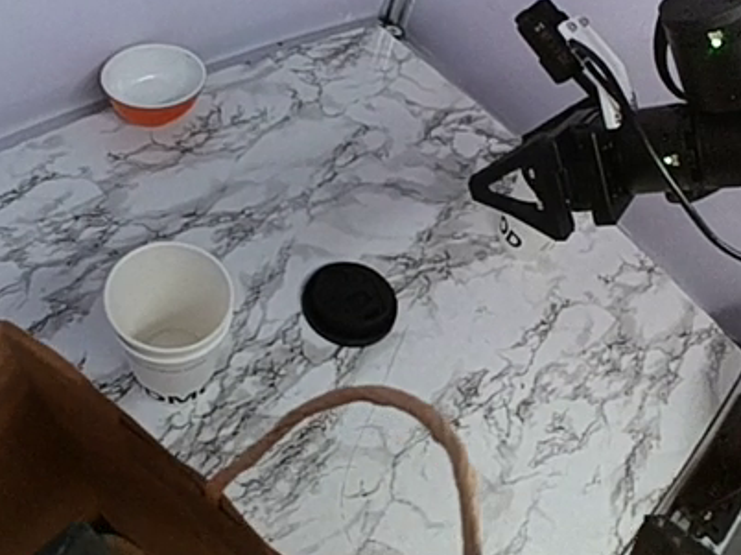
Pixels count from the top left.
Query: From the camera's view, compared with the marble, is the black lid right or left?
Result: left
Query: Is the black lid narrow enough to fit between the fingers when they open to 20 cm? Reply YES or NO.
Result: YES
Query: Which direction, right or left, would a robot push the cup to get it to the marble?
Result: right
Query: To get the marble over to the small orange-and-white bowl at column 152, row 80, would it have to go right or left in the image?
Result: left
Query: With respect to the marble, does the small orange-and-white bowl at column 152, row 80 appear down or up in the frame?
Result: up
Query: If the cup is the reference, is the small orange-and-white bowl at column 152, row 80 farther from the camera or closer?
Result: farther
